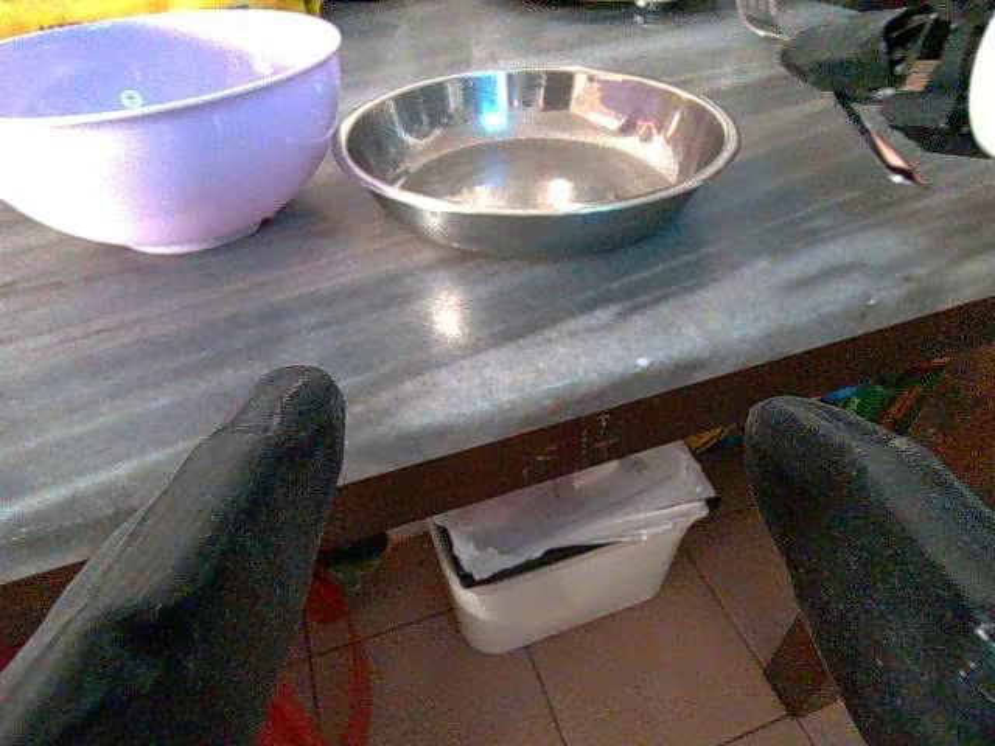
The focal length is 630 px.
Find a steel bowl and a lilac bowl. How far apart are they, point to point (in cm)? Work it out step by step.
Steel bowl: at (568, 162), depth ≈ 27.5 cm
Lilac bowl: at (157, 132), depth ≈ 18.6 cm
Gap in the image plane ≈ 13.3 cm
Depth gap = 27.5 − 18.6 = 8.9 cm
Distance = √(gap in the image plane² + depth gap²) = √(13.3² + 8.9²) = 16.0 cm
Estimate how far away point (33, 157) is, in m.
0.188
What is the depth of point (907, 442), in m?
0.077
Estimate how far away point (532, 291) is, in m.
0.215
